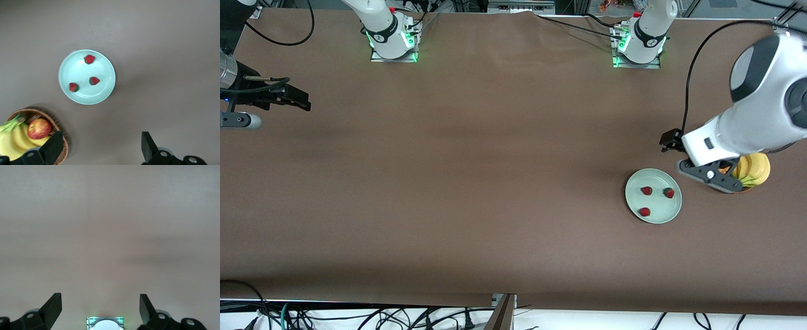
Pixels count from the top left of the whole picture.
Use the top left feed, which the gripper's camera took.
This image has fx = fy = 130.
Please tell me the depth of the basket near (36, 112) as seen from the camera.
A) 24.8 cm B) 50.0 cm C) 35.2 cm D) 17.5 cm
B
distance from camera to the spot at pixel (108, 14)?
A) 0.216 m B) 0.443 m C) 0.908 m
B
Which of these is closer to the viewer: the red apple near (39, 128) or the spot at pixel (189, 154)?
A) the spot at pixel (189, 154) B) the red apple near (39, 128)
B
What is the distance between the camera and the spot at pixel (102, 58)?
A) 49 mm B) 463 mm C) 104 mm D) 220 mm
B
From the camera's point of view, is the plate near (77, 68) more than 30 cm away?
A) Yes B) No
A
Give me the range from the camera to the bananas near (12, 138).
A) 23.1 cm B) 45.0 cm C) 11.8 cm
B
